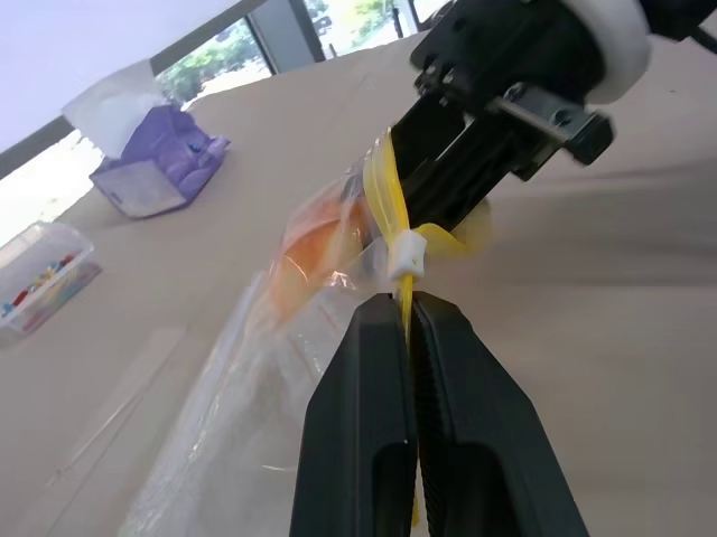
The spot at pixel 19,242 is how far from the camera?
419 mm
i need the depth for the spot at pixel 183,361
264 mm
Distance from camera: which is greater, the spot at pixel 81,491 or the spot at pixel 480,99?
the spot at pixel 81,491
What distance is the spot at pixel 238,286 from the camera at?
299 mm
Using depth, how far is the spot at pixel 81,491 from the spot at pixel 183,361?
80 mm
